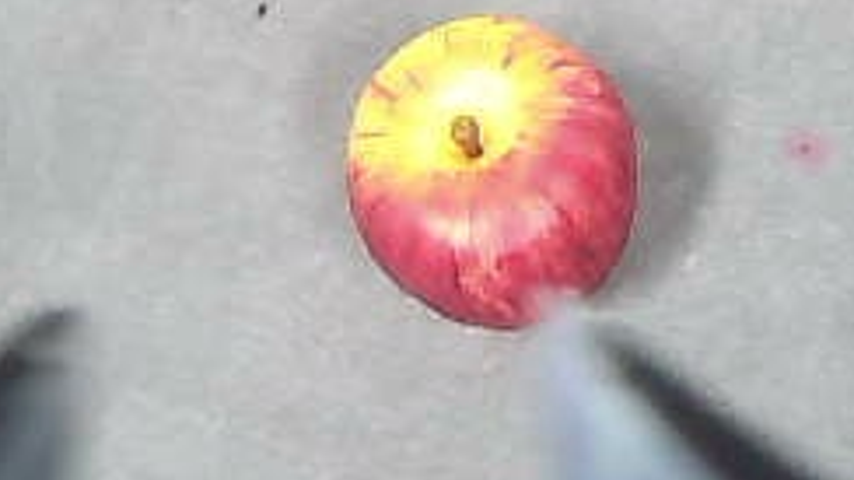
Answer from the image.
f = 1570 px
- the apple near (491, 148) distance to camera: 37 centimetres
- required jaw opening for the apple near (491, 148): 7 centimetres
